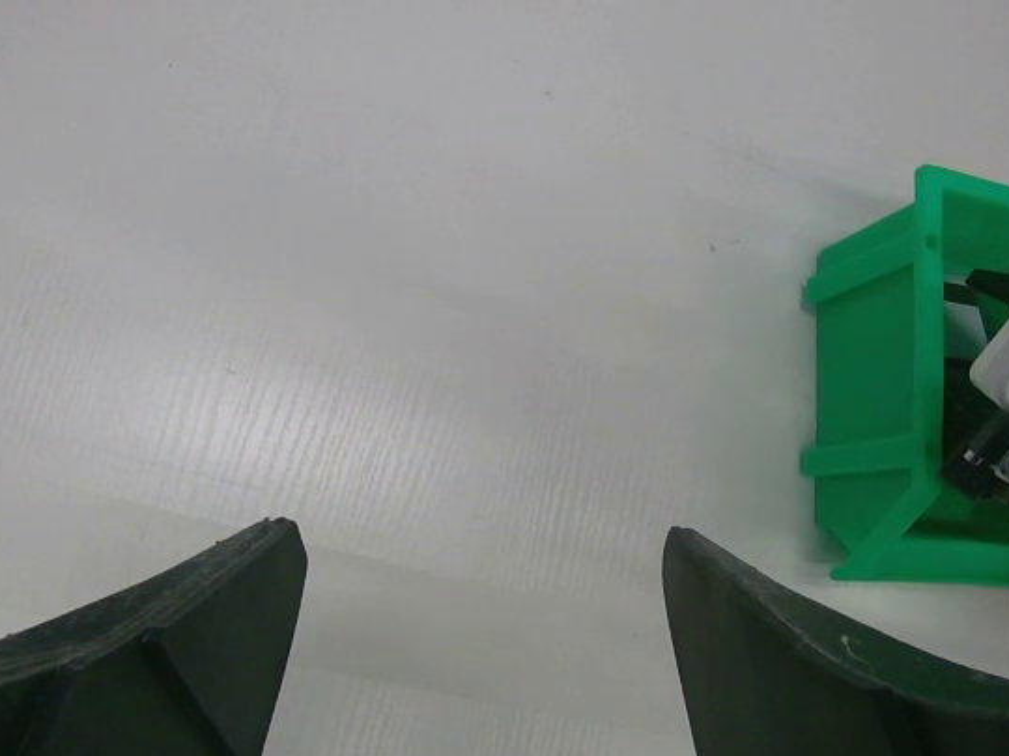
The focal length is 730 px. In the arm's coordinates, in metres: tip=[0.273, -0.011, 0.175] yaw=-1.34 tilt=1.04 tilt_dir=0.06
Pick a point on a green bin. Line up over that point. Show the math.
Green bin: at (903, 527)
Where the gripper would land: (388, 540)
Gap right in the picture ≈ 0.213 m
Gap up in the picture ≈ 0.006 m
Picture right, in the arm's axes = (cos(yaw), sin(yaw)) = (cos(-1.34), sin(-1.34)) = (0.229, -0.973)
Picture up, in the arm's axes = (-sin(yaw), cos(yaw)) = (0.973, 0.229)
Move = gap right × picture right + gap up × picture up = 0.213 × (0.229, -0.973) + 0.006 × (0.973, 0.229) = (0.055, -0.206) m
Target = tip + move = (0.273, -0.011) + (0.055, -0.206) = (0.328, -0.217) m
Length of the move = √(0.055² + (-0.206)²) = 0.213 m
Lined up before moving (within 0.02 m)? 0.213 ≥ 0.02, so no
